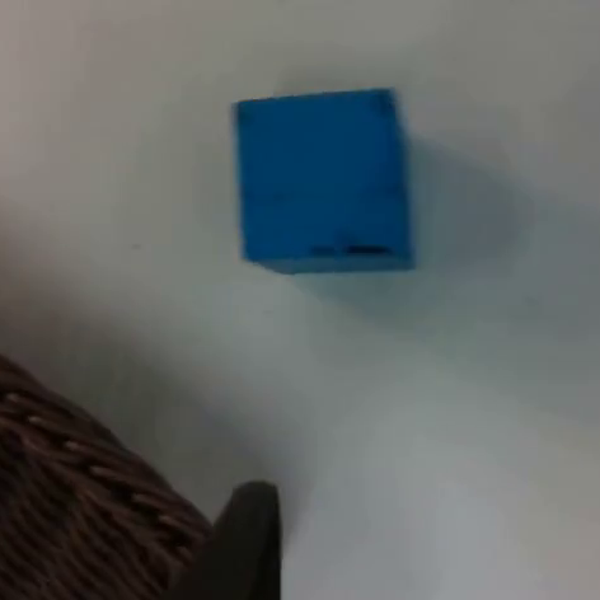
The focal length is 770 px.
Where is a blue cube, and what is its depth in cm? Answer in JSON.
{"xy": [323, 178], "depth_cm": 22.7}
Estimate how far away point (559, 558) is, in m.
0.255
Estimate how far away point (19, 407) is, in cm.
22.4
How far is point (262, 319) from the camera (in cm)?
27.8
